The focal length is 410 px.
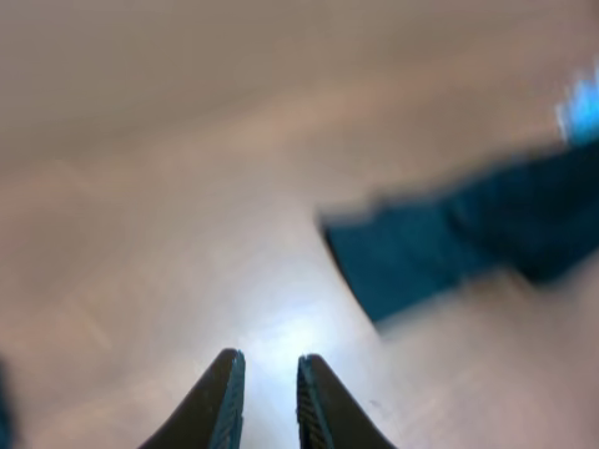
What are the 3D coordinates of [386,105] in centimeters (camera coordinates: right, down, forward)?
(15.6, -21.6, 74.7)

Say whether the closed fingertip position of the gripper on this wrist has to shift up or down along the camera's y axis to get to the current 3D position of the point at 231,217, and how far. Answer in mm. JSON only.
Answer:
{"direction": "up", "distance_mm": 44}

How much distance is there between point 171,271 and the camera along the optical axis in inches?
22.45

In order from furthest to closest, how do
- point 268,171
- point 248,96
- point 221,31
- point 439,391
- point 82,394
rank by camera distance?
1. point 248,96
2. point 268,171
3. point 221,31
4. point 439,391
5. point 82,394

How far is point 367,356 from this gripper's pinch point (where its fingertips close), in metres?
0.483

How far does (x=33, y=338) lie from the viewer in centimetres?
51.1

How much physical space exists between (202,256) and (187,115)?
0.853ft

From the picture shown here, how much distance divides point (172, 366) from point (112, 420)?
93 mm

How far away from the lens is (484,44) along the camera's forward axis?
33.20 inches

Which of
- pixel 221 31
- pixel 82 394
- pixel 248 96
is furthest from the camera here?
pixel 248 96

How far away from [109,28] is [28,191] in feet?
0.946

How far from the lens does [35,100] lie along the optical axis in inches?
21.12

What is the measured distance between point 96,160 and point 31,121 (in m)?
0.108

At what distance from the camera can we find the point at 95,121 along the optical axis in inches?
24.04

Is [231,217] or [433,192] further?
[433,192]

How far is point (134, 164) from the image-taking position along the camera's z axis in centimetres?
64.3

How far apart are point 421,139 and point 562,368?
1.319ft

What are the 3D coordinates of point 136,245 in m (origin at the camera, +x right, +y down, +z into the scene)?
(-0.240, 0.030, 0.583)

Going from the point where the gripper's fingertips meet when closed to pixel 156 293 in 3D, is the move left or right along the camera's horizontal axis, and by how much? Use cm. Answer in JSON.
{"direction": "left", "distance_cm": 19.3}

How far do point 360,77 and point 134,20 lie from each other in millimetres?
420

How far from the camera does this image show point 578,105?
78.7cm

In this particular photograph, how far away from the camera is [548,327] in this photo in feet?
1.928

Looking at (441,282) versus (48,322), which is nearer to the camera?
(48,322)

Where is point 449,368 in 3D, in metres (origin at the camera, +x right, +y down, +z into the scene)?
(0.199, 0.192, 0.550)

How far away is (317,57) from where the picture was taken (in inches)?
27.87

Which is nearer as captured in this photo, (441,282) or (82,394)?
(82,394)

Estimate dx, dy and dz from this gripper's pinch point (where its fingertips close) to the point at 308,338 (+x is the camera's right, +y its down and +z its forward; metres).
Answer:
(0.019, 0.120, 0.453)
